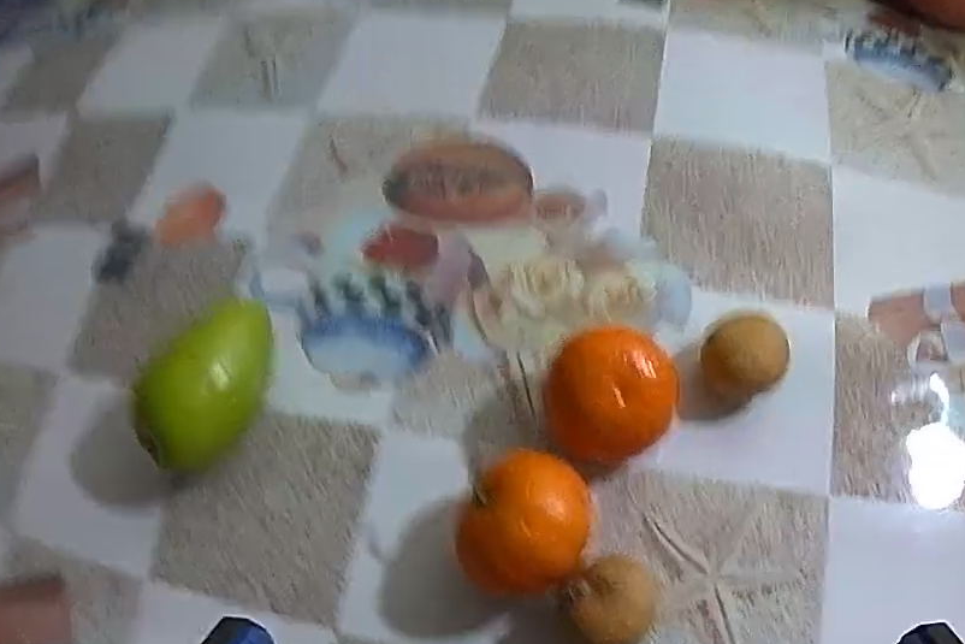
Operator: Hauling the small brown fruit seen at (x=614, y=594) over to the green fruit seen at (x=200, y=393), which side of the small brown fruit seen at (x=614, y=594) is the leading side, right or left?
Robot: Left.
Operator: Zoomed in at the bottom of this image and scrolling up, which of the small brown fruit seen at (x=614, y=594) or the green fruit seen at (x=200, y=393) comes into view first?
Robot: The small brown fruit.
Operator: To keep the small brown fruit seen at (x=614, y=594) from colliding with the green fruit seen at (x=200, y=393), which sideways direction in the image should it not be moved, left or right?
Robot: Left.
